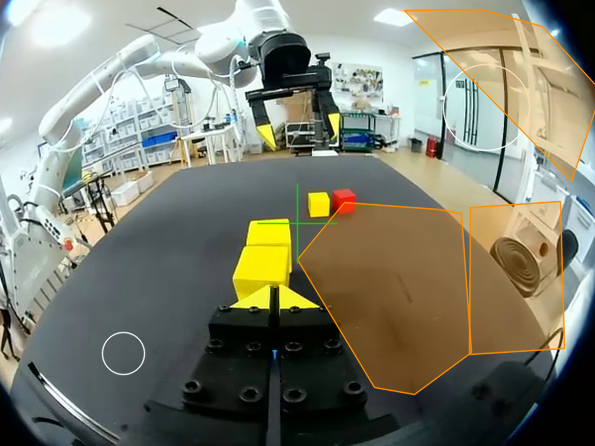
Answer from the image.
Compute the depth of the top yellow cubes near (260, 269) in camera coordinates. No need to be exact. 0.1 m
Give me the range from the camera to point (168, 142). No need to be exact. 3.6 m
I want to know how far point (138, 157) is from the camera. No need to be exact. 3.1 m
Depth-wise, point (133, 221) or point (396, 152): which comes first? point (133, 221)
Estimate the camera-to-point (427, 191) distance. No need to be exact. 2.2 m
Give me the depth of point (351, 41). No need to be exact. 3.1 m
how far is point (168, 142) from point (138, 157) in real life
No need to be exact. 0.8 m
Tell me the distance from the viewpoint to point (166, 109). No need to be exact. 3.2 m
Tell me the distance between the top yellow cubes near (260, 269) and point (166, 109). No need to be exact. 4.7 m
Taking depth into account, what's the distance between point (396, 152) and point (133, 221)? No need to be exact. 4.4 m
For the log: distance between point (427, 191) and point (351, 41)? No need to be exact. 3.6 m
